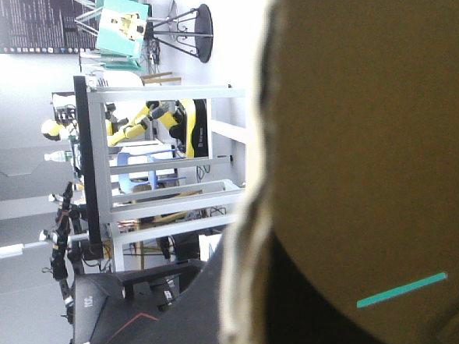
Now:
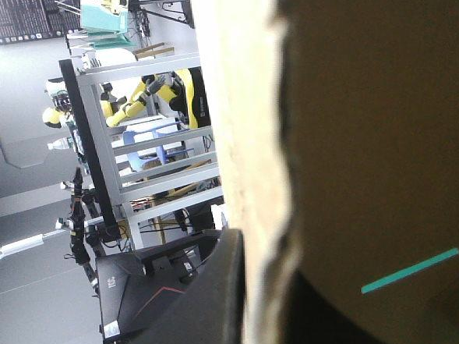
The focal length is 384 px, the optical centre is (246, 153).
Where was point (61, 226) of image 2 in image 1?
[44, 238]
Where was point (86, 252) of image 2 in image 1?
[65, 268]
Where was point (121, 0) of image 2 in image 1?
[139, 27]
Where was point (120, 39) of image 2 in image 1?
[131, 63]
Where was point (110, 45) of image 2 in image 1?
[120, 68]
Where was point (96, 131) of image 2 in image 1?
[97, 147]
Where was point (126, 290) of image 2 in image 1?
[103, 312]
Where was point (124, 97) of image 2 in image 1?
[125, 119]
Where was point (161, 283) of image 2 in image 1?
[139, 309]
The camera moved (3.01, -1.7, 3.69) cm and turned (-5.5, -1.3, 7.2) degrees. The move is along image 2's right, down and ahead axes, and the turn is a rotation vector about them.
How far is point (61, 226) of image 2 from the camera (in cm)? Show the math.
Same point in image 1: (44, 238)
Lens distortion: small
Without the rotation = (44, 238) rotated by (5.5, 1.3, -7.2) degrees = (68, 223)
Parallax in x = 68 - 61 = 7 px, too small to triangulate
Estimated depth ≈ 261.8 cm
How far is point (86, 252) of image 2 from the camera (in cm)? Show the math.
Same point in image 1: (65, 268)
Lens distortion: small
Without the rotation = (65, 268) rotated by (5.5, 1.3, -7.2) degrees = (93, 248)
Parallax in x = 93 - 86 = 7 px, too small to triangulate
Estimated depth ≈ 258.8 cm
